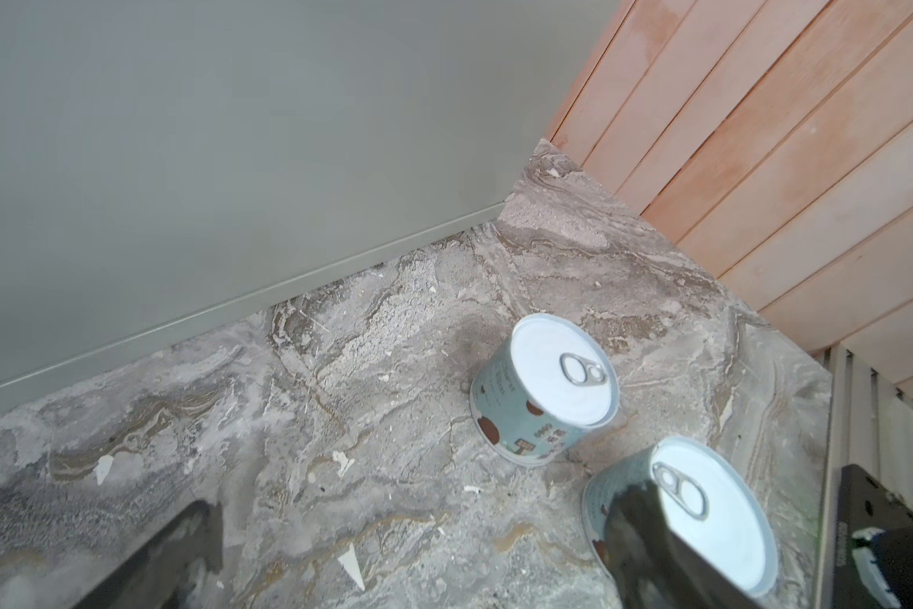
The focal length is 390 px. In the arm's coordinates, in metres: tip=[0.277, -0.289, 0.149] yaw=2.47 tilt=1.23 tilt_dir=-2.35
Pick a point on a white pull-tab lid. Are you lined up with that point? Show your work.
White pull-tab lid: pixel (562, 366)
Where the gripper would land if it went straight down: (325, 603)
Error right in the picture ≈ 0.125 m
Error up in the picture ≈ 0.107 m
Picture right, in the arm's axes = (cos(yaw), sin(yaw)) = (cos(2.47), sin(2.47)) = (-0.783, 0.622)
Picture up, in the arm's axes = (-sin(yaw), cos(yaw)) = (-0.622, -0.783)
Move = error right * picture right + error up * picture up = 0.125 * (-0.783, 0.622) + 0.107 * (-0.622, -0.783) = (-0.164, -0.006) m
Goal = tip + move = (0.277, -0.289) + (-0.164, -0.006) = (0.113, -0.295) m
Distance to move = sqrt((-0.164)^2 + (-0.006)^2) = 0.164 m
Lined up (within 0.02 m)? 0.164 >= 0.02, so no
